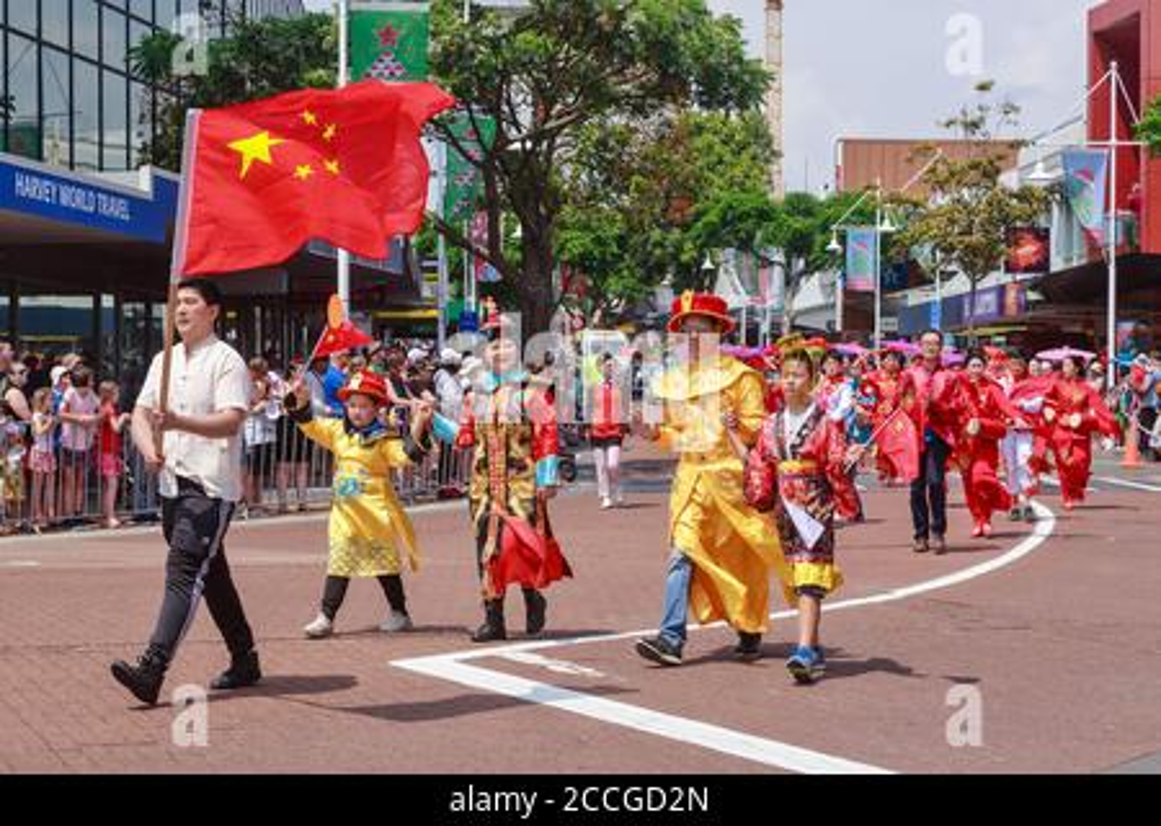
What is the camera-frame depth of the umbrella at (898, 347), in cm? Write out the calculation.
Edge pixels: (881, 343), (918, 350)
Real span parallel to the image plane: about 36.3 cm
Span in pixels = sqrt((918 - 881)^2 + (350 - 343)^2) = 38 px
Focal length: about 1840 px
Distance = focal length * real span / span in pixels = 1840 * 36.3 / 38 = 1757.7 cm
